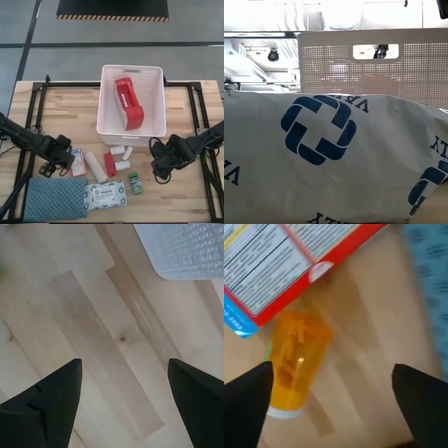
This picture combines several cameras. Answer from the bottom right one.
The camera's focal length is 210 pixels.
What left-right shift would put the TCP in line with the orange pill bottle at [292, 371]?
Left by 1.0 in
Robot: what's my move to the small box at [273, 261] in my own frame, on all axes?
Left by 1.4 in, then up by 2.1 in, then forward by 1.7 in
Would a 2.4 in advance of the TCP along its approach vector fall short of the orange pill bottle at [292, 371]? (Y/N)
N
